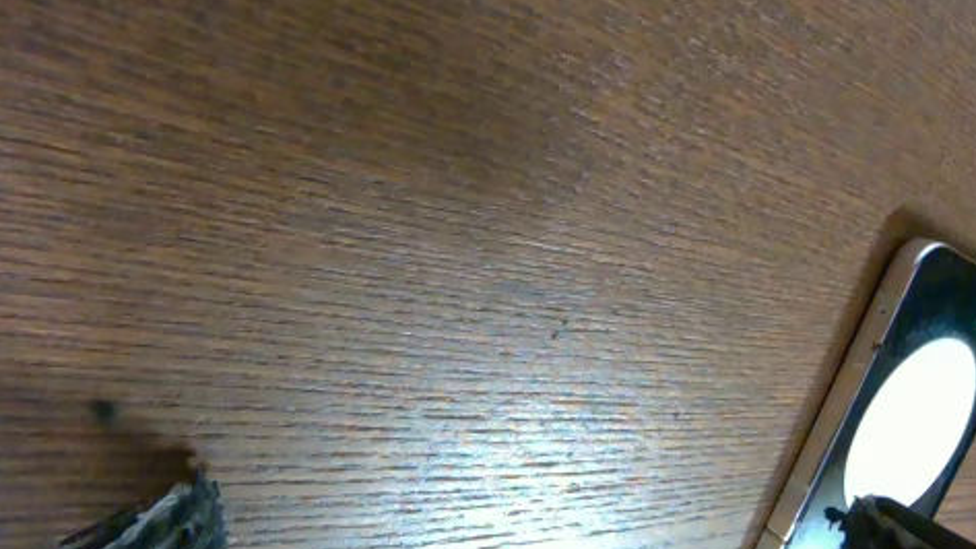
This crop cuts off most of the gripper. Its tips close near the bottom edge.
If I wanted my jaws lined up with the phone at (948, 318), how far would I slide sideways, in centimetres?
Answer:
10.4 cm right
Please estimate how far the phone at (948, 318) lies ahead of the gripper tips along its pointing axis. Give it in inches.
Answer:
3.1 in
